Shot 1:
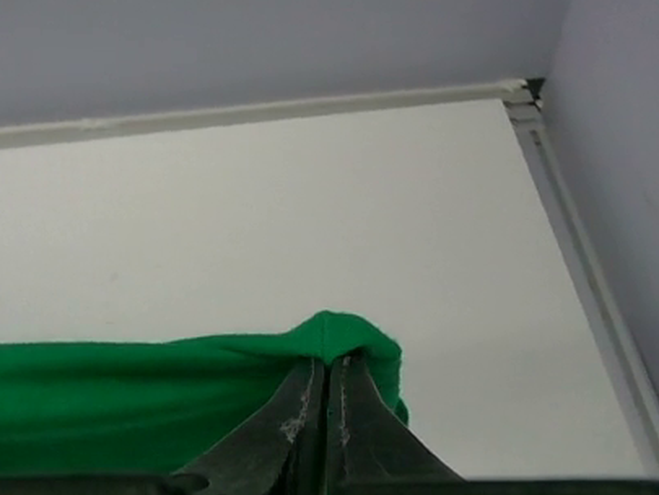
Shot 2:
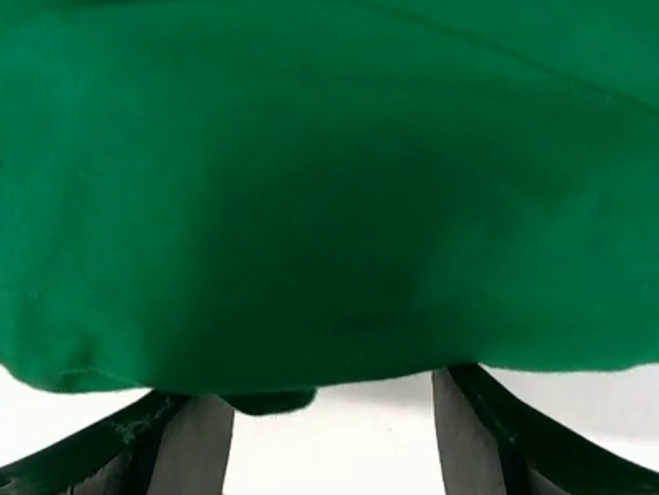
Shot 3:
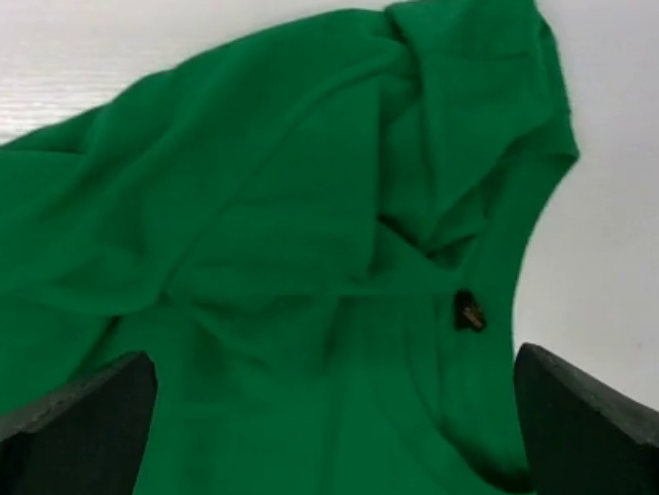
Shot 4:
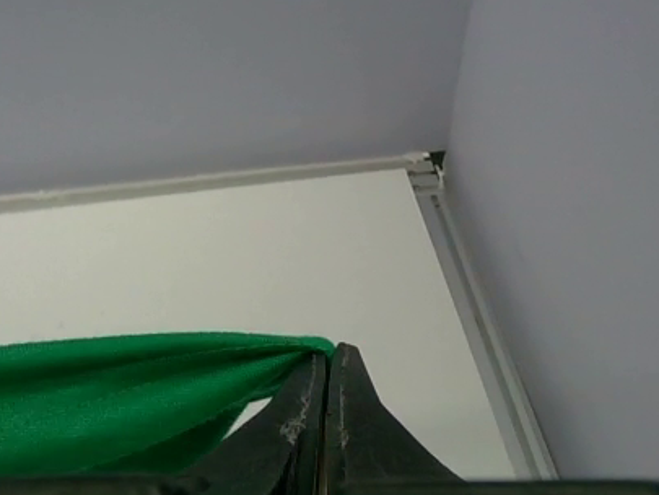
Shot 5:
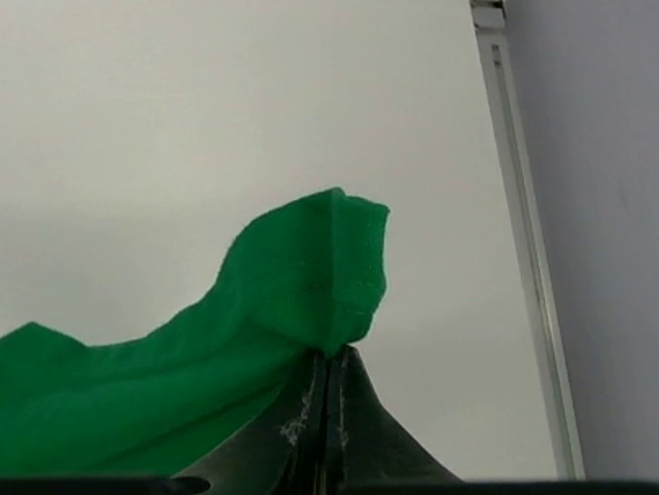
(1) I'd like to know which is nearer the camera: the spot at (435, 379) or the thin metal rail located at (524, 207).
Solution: spot at (435, 379)
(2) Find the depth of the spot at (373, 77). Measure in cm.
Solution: 57.1
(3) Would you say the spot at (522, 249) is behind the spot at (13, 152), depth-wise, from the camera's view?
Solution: Yes.
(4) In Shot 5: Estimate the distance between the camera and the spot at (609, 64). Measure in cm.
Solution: 54.3
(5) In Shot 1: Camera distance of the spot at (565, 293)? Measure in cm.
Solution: 62.0
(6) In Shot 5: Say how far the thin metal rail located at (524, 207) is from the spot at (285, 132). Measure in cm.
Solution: 24.1
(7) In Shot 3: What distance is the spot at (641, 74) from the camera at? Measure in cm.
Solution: 27.1
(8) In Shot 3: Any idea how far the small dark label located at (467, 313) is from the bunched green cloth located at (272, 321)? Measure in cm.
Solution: 8.7
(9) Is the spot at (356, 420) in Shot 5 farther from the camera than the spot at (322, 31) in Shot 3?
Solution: No.
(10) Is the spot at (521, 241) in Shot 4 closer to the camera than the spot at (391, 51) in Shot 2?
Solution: No.
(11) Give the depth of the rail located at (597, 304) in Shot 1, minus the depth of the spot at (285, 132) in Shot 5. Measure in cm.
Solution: 10.5
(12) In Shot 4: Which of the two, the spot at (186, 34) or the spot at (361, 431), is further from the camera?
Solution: spot at (186, 34)
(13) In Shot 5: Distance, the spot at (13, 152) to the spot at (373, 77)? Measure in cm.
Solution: 29.4
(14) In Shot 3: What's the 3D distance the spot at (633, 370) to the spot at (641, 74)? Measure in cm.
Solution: 13.7
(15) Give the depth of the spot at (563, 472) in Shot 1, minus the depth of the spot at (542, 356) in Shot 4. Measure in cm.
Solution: -16.9
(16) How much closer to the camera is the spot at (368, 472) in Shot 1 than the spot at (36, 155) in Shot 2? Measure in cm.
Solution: 4.5
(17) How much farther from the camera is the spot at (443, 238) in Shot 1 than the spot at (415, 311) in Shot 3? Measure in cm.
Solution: 37.2
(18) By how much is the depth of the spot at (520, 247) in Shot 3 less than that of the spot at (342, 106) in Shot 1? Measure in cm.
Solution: 49.1
